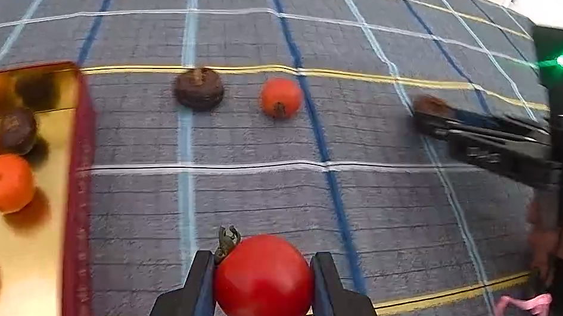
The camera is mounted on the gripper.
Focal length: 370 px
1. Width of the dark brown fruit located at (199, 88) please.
~3.9 centimetres
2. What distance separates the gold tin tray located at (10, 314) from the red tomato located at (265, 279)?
~17.8 centimetres
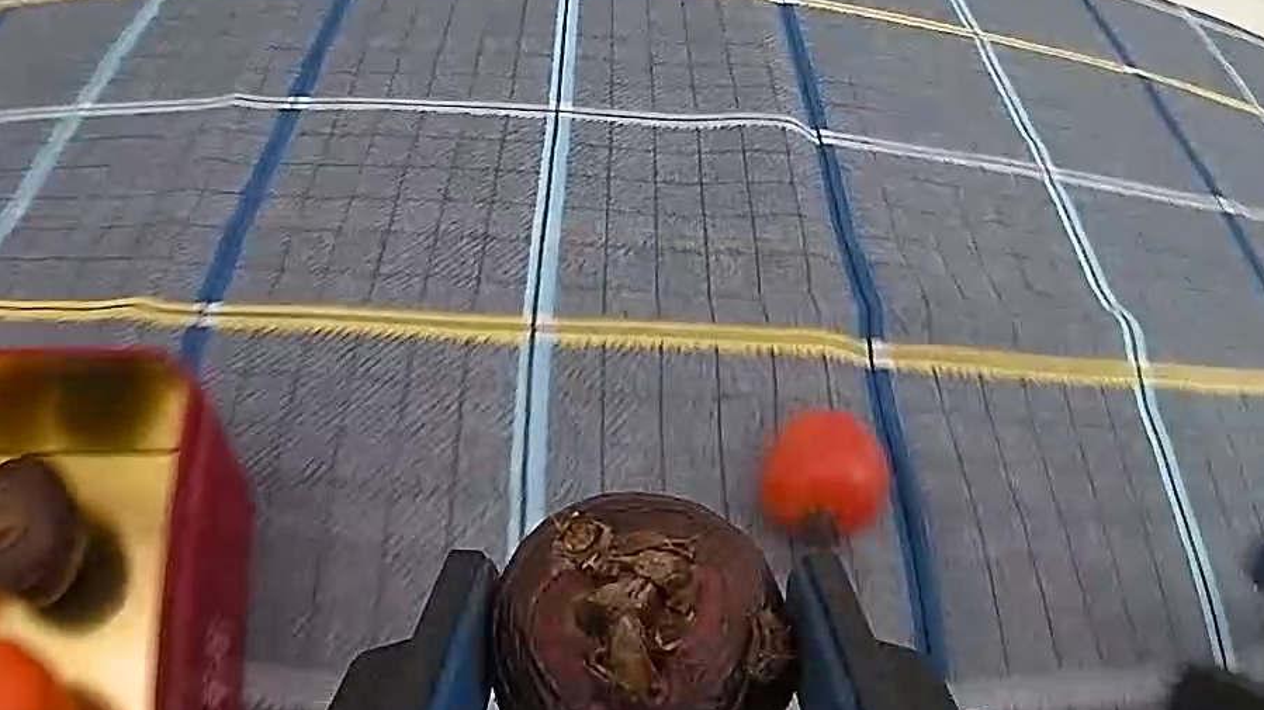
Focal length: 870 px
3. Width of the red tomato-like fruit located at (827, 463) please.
~3.2 centimetres
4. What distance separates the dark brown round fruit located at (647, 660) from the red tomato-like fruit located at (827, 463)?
~12.4 centimetres
